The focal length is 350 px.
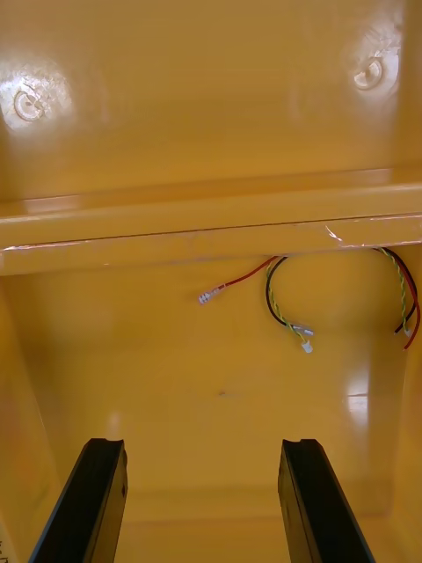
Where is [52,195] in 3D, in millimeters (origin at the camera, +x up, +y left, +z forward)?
(57, 101, 231)

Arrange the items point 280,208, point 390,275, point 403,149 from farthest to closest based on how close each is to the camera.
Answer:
point 390,275, point 403,149, point 280,208

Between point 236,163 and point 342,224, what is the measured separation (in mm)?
85

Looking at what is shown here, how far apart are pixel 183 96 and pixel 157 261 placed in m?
0.11

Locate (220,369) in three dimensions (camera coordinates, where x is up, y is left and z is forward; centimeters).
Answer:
(-6.9, -1.3, 27.2)

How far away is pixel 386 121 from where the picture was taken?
215 mm

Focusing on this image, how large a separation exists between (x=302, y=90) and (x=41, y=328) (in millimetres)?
244

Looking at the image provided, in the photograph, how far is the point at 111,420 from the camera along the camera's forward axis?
0.947 feet

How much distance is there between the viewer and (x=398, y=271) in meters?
0.24

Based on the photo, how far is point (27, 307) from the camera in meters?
0.26

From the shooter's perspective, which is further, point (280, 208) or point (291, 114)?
point (291, 114)

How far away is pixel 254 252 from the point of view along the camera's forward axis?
0.578 feet

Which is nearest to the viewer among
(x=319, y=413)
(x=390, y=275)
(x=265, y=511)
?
(x=390, y=275)

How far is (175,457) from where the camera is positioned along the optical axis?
30.0 cm

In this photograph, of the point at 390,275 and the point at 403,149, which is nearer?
the point at 403,149

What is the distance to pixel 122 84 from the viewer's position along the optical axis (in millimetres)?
210

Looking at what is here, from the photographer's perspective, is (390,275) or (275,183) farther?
(390,275)

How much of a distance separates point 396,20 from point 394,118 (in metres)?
0.05

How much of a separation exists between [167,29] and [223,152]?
7.6cm

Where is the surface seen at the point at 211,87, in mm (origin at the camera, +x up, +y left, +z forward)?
(118, -5, 210)

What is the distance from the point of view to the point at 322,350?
265 mm

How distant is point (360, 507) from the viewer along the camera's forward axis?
31.7 centimetres

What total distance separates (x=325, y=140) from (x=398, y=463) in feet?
0.90
